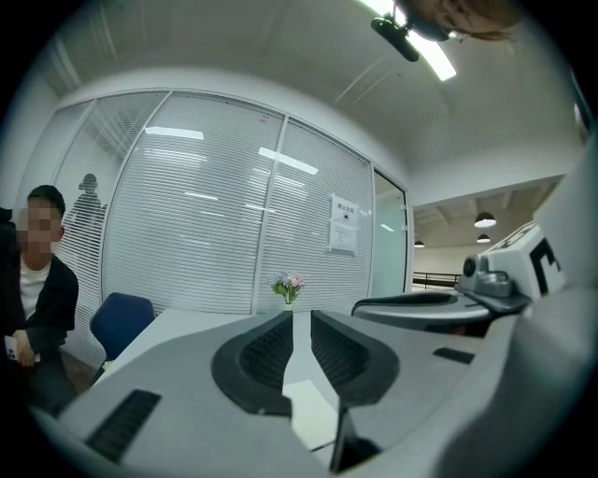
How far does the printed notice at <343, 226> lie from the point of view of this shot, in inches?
46.7 inches

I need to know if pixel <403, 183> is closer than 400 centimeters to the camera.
yep

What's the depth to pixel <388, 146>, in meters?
1.776 meters

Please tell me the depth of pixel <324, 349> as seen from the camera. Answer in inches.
3.3 inches

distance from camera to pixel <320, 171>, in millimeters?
1146 millimeters

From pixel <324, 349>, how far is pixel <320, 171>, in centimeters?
127.2 centimeters

